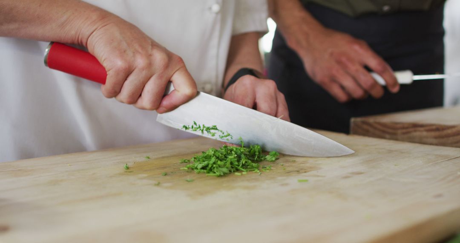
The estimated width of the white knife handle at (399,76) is 1.6 centimeters.
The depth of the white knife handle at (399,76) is 79.4 centimeters.
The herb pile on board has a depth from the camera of 55.4 centimeters.
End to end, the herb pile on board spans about 9.3 centimeters.
